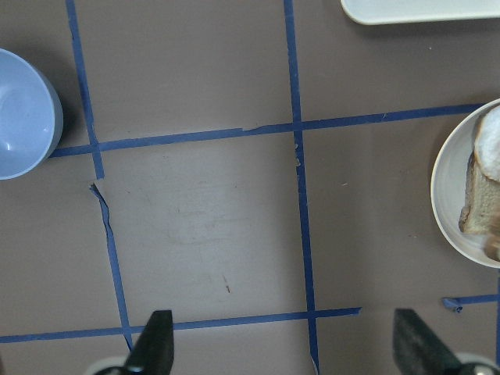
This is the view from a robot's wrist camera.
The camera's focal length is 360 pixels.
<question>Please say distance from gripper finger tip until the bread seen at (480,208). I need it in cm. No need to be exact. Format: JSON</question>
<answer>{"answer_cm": 36}</answer>
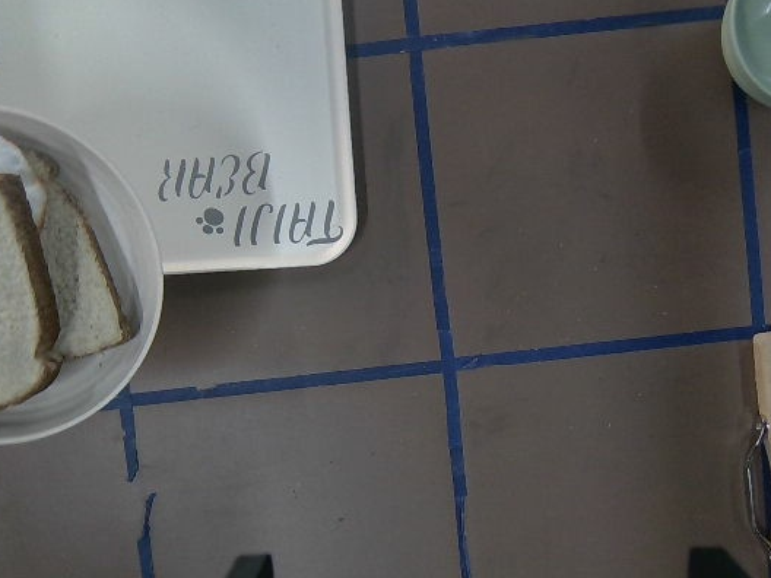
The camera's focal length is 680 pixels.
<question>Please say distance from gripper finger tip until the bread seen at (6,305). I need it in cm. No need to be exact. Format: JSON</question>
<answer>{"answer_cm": 31}</answer>
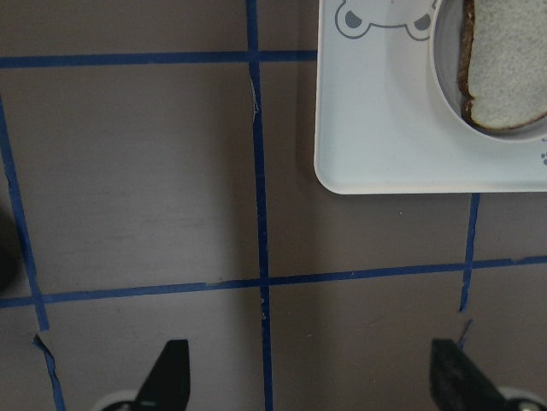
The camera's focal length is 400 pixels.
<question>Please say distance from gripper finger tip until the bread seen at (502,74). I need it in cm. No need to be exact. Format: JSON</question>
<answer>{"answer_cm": 34}</answer>
